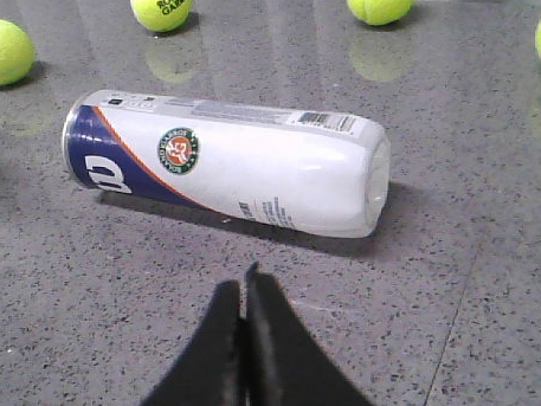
**Pixel <324, 348> closer than pixel <386, 26>? True or false?**
true

**Is distance camera to pixel <258, 256> smaller than 8.4 inches? True or false?**
false

**Determine whether pixel <409, 102> is positioned farther from the camera than pixel <276, 237>. True or false?**
true

**How much farther than pixel <237, 131> is pixel <126, 204> from the camera? Roughly is fine.**
3 inches

**what's the real distance pixel <126, 204> to pixel <258, 256>
Roughly is fine.**
5 inches

